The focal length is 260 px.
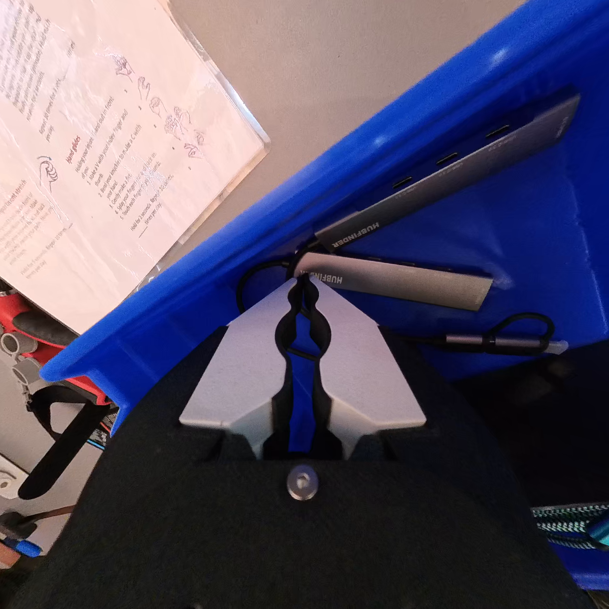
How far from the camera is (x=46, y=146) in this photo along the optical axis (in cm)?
16.0

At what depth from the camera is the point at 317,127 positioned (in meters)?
0.13

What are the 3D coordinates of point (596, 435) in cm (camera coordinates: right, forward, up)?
(12.1, 10.6, -5.5)

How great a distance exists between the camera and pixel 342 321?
0.10m

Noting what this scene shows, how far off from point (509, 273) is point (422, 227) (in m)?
0.05

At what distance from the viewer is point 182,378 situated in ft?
0.24

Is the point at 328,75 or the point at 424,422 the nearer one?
the point at 424,422

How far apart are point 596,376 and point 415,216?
0.12 meters

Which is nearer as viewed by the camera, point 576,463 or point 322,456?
point 576,463

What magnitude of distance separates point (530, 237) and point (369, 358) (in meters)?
0.11

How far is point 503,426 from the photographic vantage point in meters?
0.13

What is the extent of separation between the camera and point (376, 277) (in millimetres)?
144

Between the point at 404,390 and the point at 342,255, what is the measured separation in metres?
0.09

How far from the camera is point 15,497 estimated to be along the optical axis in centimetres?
57.3

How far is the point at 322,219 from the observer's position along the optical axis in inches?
4.96

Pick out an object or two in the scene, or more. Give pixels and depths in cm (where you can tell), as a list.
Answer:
- laminated printed sheet [99,132]: 14.9 cm
- thin black hub cable [291,263]
- blue bin [494,263]: 13.4 cm
- grey cable plug [494,340]

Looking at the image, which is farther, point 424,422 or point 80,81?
point 80,81

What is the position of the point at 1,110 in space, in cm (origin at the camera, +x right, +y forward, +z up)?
(-18.5, 15.5, 11.8)
